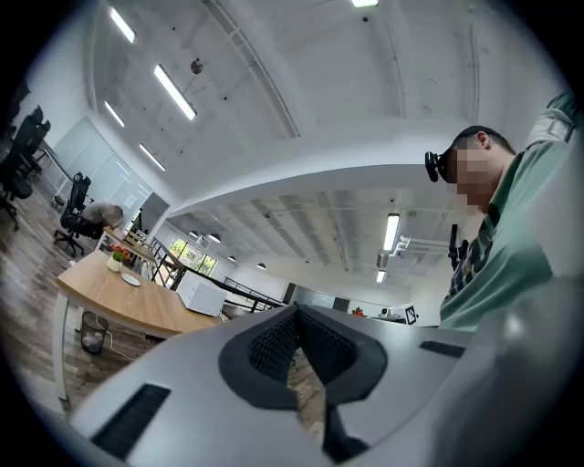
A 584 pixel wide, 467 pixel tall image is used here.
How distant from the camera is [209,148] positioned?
9.686ft

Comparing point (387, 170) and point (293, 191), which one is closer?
point (387, 170)

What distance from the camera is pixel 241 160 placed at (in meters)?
3.041

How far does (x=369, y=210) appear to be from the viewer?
2688 millimetres

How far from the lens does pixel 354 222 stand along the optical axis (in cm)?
319.9

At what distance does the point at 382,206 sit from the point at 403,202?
426mm

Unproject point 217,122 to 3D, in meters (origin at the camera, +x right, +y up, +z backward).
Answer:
(-1.654, 2.426, -2.244)

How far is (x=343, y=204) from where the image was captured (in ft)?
9.466

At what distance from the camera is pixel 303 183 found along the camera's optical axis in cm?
123.8

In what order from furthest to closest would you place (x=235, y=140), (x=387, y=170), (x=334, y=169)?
(x=235, y=140) > (x=334, y=169) > (x=387, y=170)

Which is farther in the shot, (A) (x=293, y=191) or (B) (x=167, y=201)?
(B) (x=167, y=201)

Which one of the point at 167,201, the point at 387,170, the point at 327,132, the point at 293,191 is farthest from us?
the point at 167,201

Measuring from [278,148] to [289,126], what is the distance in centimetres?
64.8

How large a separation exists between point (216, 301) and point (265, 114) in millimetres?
2835

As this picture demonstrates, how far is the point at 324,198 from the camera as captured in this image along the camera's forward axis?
9.598 ft

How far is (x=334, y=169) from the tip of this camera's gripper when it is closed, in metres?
1.142

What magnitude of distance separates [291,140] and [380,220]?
8.110 feet

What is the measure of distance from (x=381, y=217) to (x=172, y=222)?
7.122 m

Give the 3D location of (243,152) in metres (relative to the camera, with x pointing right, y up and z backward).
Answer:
(-1.197, 1.925, -2.824)

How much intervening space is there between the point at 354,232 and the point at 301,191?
8.827 ft

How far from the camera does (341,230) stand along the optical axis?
3.619 metres

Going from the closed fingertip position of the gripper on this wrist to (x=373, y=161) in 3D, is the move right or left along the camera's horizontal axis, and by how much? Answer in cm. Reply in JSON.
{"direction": "right", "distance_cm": 56.3}

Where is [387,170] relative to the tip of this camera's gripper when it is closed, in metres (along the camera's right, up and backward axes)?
(0.650, 0.515, -0.705)

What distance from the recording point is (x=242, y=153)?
2858 millimetres

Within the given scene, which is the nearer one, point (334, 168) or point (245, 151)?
point (334, 168)

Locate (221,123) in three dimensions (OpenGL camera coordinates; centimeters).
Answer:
(-156.2, 238.6, -225.5)
